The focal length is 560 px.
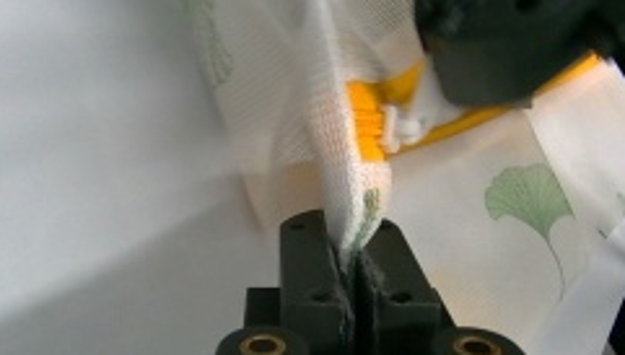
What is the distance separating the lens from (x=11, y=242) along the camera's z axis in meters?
0.099

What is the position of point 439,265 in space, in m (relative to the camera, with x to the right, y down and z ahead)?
(0.040, 0.028, 0.179)

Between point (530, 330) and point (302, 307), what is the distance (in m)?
0.151

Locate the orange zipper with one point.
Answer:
(364, 123)

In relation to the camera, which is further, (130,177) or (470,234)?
(470,234)

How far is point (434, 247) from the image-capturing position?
18.1 cm

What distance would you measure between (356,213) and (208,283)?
0.046 meters

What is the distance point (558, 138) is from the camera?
28.8 cm

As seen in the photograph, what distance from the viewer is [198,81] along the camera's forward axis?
14.3 centimetres

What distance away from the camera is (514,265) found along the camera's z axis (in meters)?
0.209

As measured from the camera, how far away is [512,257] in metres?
0.210

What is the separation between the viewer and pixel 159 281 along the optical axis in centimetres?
11.4

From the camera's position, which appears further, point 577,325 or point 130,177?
point 577,325

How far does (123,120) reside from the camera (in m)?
0.126

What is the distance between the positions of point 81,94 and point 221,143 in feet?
0.114

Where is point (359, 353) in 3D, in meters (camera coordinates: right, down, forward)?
(0.007, 0.026, 0.081)
